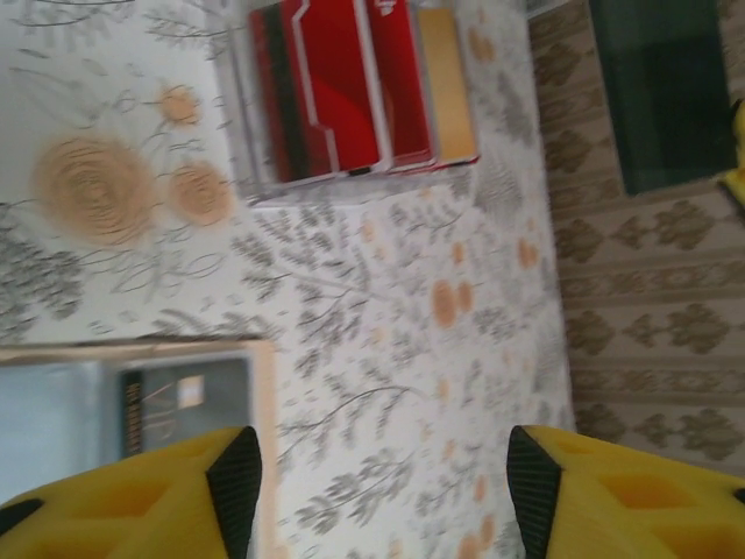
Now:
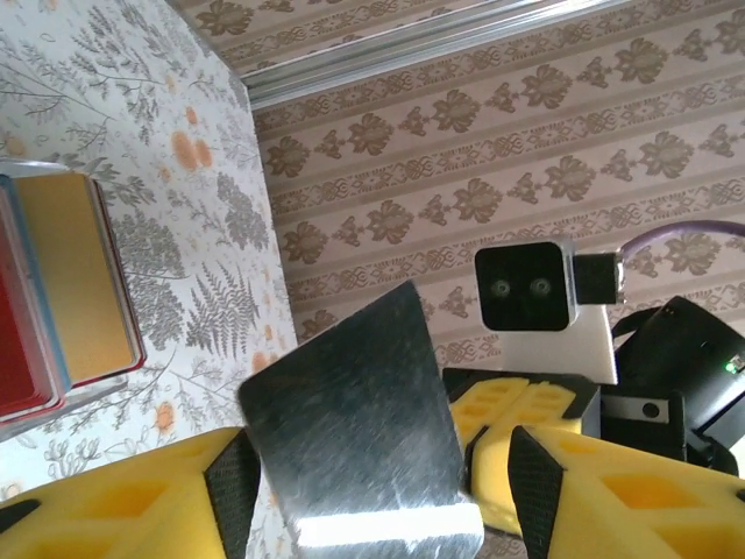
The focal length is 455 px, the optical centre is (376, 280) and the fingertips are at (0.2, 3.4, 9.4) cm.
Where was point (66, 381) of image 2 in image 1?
[439, 151]
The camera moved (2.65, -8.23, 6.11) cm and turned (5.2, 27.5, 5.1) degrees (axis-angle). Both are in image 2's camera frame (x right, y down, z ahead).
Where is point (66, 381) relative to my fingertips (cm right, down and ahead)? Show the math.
Match in image 1: (439, 151)
Lens distortion: small
Without the rotation = (439, 151) rotated by (-5.2, -27.5, -5.1) degrees = (204, 194)
Parallax in y = 194 - 381 = -187 px
Pixels from centre = 194 - 280 = -86 px
Depth = (focal length * move down - pixels from centre * move ahead) / parallax = (455 * (-8.23) - (-86) * 6.11) / (-187) = (-3744.65 - (-525.46)) / (-187) = -3219.19 / (-187) = 17.2 cm
Right of the camera ≈ -11.9 cm
Down from the camera ≈ 3.9 cm
From the fingertips = (right, down, depth) - fingertips = (-11.9, 3.9, 17.2) - (0.2, 3.4, 9.4) = (-12.1, 0.5, 7.8) cm
Between the fingers? no
